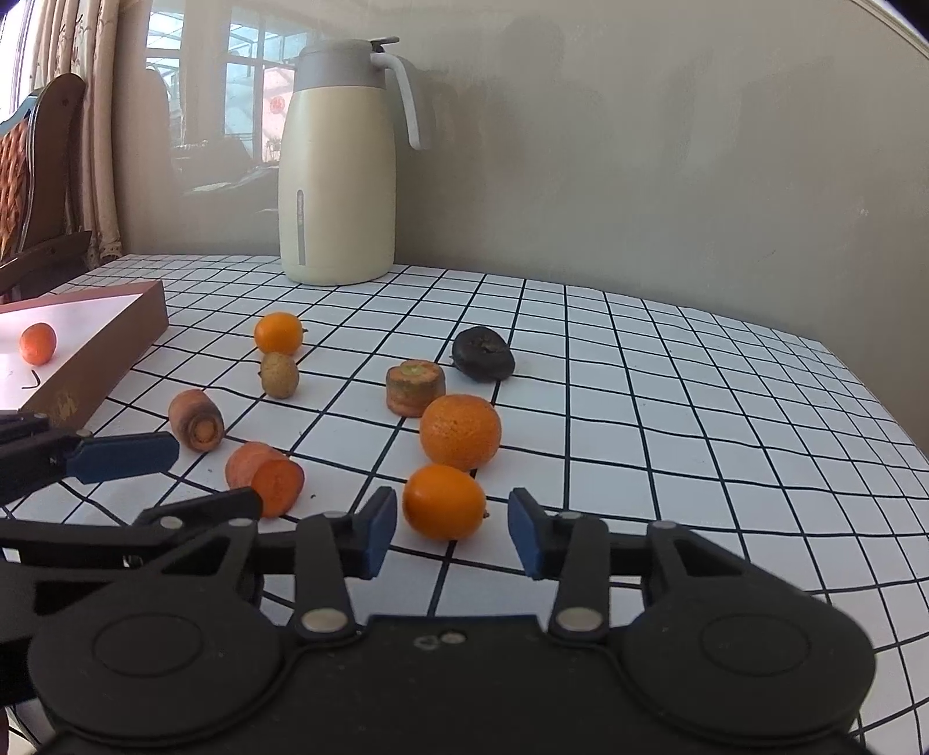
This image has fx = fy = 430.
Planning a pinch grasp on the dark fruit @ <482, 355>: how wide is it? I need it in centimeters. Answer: 4.1
